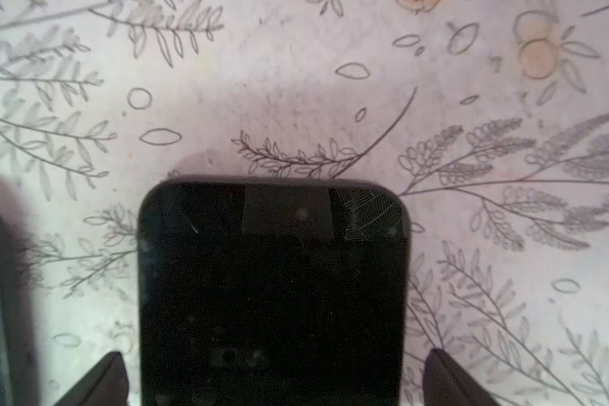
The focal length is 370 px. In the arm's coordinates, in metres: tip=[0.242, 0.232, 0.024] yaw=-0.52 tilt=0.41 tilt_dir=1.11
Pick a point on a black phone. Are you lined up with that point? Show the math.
Black phone: at (272, 299)
Spot straight below the gripper: (272, 363)
Offset right in the picture ≈ 0.001 m
Offset up in the picture ≈ 0.017 m
Picture right, in the arm's axes = (cos(yaw), sin(yaw)) = (cos(-0.52), sin(-0.52)) = (0.868, -0.497)
Picture up, in the arm's axes = (-sin(yaw), cos(yaw)) = (0.497, 0.868)
Move = offset right × picture right + offset up × picture up = 0.001 × (0.868, -0.497) + 0.017 × (0.497, 0.868) = (0.009, 0.014) m
Goal = tip + move = (0.242, 0.232) + (0.009, 0.014) = (0.251, 0.246) m
Distance to move = √(0.009² + 0.014²) = 0.017 m
Lined up (within 0.02 m)? 0.017 < 0.02, so yes
